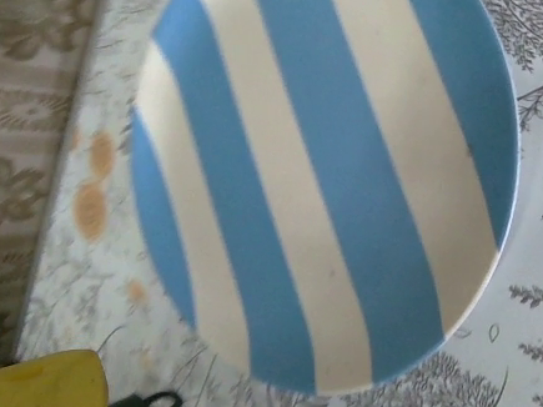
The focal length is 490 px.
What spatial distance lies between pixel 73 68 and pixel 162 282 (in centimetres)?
19.1

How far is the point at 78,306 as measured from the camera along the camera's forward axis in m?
0.357

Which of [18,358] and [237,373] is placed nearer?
[237,373]

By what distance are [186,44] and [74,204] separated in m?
0.159

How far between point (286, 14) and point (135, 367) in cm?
23.1

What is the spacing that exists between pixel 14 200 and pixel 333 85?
0.984ft

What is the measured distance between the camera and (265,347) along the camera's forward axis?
0.738 feet

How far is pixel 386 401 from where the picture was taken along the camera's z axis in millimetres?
200

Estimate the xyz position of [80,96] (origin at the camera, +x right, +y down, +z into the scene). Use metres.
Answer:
(-0.129, -0.073, 0.343)

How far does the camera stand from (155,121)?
0.881 ft

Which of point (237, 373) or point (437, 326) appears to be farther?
point (237, 373)

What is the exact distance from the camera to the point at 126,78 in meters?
0.302

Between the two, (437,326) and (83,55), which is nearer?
(437,326)

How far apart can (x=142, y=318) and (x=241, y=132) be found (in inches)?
5.58

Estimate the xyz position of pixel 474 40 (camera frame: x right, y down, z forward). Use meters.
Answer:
(0.069, -0.055, 0.156)

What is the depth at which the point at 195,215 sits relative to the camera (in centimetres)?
26.4

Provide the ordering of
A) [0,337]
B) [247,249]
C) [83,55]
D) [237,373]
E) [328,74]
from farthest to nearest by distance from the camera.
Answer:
[0,337]
[83,55]
[237,373]
[247,249]
[328,74]

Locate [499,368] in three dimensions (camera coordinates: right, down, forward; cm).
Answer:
(8.2, 5.9, 16.8)

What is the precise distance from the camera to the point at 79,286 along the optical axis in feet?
1.162

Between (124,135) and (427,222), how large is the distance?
20.3 centimetres

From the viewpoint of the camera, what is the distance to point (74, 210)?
35.1cm

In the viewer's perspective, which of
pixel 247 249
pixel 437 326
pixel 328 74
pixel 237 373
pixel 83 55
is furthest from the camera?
pixel 83 55

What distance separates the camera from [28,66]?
343 millimetres
